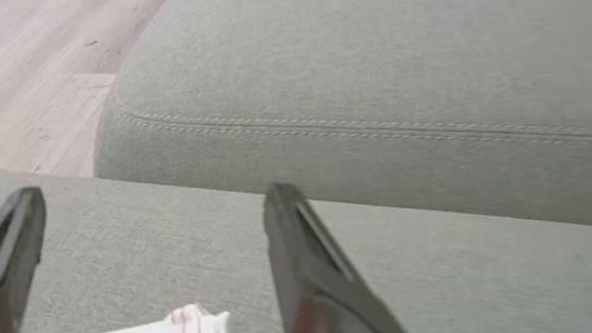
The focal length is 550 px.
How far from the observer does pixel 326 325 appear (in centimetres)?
8.1

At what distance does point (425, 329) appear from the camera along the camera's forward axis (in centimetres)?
22.0

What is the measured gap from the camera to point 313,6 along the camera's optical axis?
18.76 inches

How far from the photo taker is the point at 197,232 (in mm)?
266

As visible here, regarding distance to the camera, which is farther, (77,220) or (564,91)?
(564,91)

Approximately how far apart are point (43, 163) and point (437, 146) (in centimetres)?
74.7

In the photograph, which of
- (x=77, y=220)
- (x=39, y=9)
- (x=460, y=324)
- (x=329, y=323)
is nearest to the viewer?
(x=329, y=323)

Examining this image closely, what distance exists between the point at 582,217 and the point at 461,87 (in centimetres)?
10.6

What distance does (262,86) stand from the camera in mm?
418

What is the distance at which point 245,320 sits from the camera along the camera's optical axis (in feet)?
0.719

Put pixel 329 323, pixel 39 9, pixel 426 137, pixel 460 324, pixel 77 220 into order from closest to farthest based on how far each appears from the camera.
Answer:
pixel 329 323, pixel 460 324, pixel 77 220, pixel 426 137, pixel 39 9

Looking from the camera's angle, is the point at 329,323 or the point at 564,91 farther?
the point at 564,91

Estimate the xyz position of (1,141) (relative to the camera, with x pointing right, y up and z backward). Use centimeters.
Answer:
(-57.5, 5.0, -98.0)

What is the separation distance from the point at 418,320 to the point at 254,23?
0.313 meters

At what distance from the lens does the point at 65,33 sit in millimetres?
1338

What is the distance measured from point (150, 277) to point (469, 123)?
0.240 meters

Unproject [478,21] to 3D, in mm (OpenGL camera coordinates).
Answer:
(127, 105, -438)

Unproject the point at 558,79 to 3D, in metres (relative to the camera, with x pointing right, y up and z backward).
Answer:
(0.161, 0.055, -0.396)

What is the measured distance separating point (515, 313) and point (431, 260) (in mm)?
37

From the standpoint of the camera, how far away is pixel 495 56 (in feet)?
1.346

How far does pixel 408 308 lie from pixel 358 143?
0.182m

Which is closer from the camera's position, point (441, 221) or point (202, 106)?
point (441, 221)

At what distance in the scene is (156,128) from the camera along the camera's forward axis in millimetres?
419
